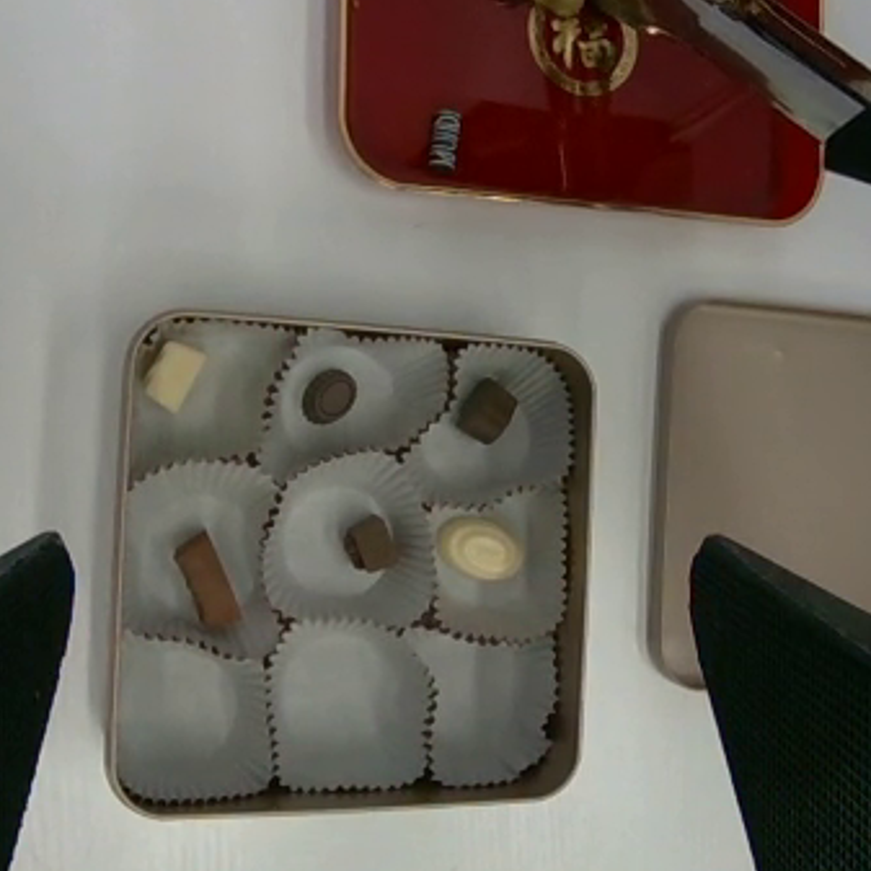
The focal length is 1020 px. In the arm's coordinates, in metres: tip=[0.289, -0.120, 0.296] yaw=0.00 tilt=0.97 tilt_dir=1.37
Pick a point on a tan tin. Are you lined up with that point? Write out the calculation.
Tan tin: pixel (122, 590)
Going straight down, the gripper lands at: (201, 528)
Offset right in the picture ≈ -0.030 m
Offset up in the picture ≈ -0.024 m
Picture right, in the arm's axes = (cos(yaw), sin(yaw)) = (cos(0.00), sin(0.00)) = (1.000, 0.000)
Picture up, in the arm's axes = (-sin(yaw), cos(yaw)) = (0.000, 1.000)
Move = offset right × picture right + offset up × picture up = -0.030 × (1.000, 0.000) + (-0.024) × (0.000, 1.000) = (-0.030, -0.024) m
Goal = tip + move = (0.289, -0.120) + (-0.030, -0.024) = (0.259, -0.144) m
Length of the move = √((-0.030)² + (-0.024)²) = 0.038 m
Lined up (within 0.02 m)? 0.038 ≥ 0.02, so no
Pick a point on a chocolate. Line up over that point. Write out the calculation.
Chocolate: pixel (373, 544)
Going straight down, the gripper lands at: (201, 528)
Offset right in the picture ≈ 0.068 m
Offset up in the picture ≈ -0.007 m
Picture right, in the arm's axes = (cos(yaw), sin(yaw)) = (cos(0.00), sin(0.00)) = (1.000, 0.000)
Picture up, in the arm's axes = (-sin(yaw), cos(yaw)) = (0.000, 1.000)
Move = offset right × picture right + offset up × picture up = 0.068 × (1.000, 0.000) + (-0.007) × (0.000, 1.000) = (0.068, -0.007) m
Goal = tip + move = (0.289, -0.120) + (0.068, -0.007) = (0.357, -0.127) m
Length of the move = √(0.068² + (-0.007)²) = 0.068 m
Lined up already (within 0.02 m)? 0.068 ≥ 0.02, so no
